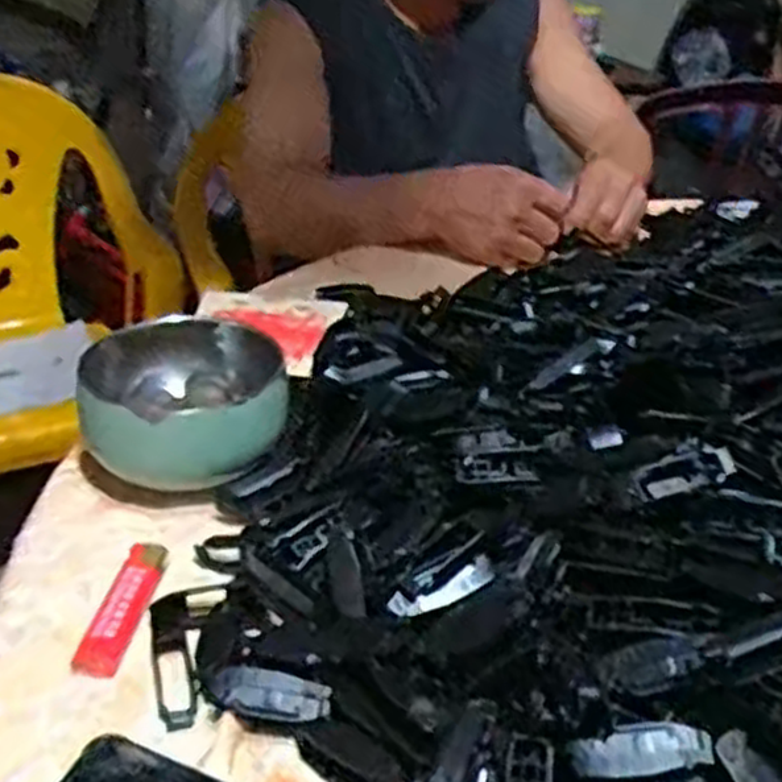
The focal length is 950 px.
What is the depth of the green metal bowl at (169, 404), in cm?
56.6
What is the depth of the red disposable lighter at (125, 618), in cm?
46.0
